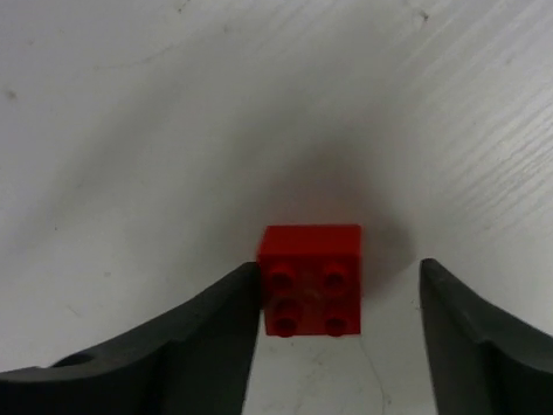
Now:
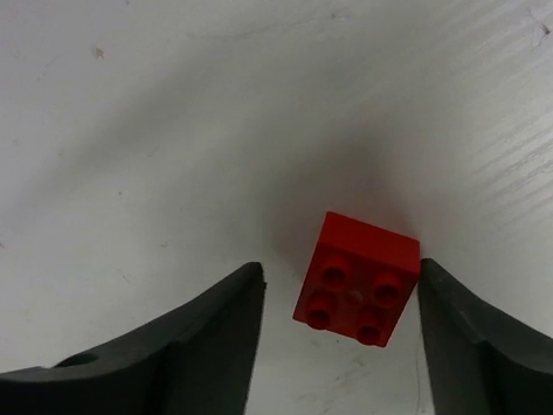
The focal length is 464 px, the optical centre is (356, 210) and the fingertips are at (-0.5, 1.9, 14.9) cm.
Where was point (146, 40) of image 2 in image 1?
[55, 77]
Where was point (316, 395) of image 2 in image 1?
[283, 402]
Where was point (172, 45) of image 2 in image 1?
[80, 78]
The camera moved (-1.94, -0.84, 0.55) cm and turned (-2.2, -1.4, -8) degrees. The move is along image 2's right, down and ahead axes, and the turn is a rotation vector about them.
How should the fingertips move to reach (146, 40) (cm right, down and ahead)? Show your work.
In image 1: (55, 77)
Lens distortion: small
With the camera's turn undone = (55, 77) rotated by (2.2, 1.4, 8) degrees = (89, 20)
Parallax in x = 89 − 146 = -57 px
Pixels from centre = 89 − 356 = -267 px
Depth = (focal length × move right − pixels from centre × move ahead) / parallax = (464 × (-1.94) − (-267) × 0.55) / (-57) = (-900.16 − (-146.85)) / (-57) = -753.31 / (-57) = 13.2 cm
Right of the camera = (x − centre x) × depth / focal length = (146 − 356) × 13.2 / 464 = -6.0 cm
Down from the camera = (y − centre y) × depth / focal length = (40 − 210) × 13.2 / 464 = -4.8 cm
Offset = (right, down, depth) − fingertips = (-6.0, -4.8, 13.2) − (-0.5, 1.9, 14.9) = (-5.5, -6.7, -1.7) cm
If I closed now, would that point be between the fingertips? no
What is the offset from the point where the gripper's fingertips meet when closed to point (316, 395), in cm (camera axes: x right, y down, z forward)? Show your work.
In image 1: (283, 402)
Lens distortion: small
With the camera's turn undone = (283, 402) rotated by (2.2, 1.4, 8) degrees = (271, 370)
Parallax in x = 271 − 316 = -45 px
Pixels from centre = 271 − 356 = -85 px
Depth = (focal length × move right − pixels from centre × move ahead) / parallax = (464 × (-1.94) − (-85) × 0.55) / (-45) = (-900.16 − (-46.75)) / (-45) = -853.41 / (-45) = 19.0 cm
Right of the camera = (x − centre x) × depth / focal length = (316 − 356) × 19.0 / 464 = -1.6 cm
Down from the camera = (y − centre y) × depth / focal length = (395 − 210) × 19.0 / 464 = 7.6 cm
Offset = (right, down, depth) − fingertips = (-1.6, 7.6, 19.0) − (-0.5, 1.9, 14.9) = (-1.1, 5.7, 4.1) cm
If I closed now, would that point be between the fingertips? no
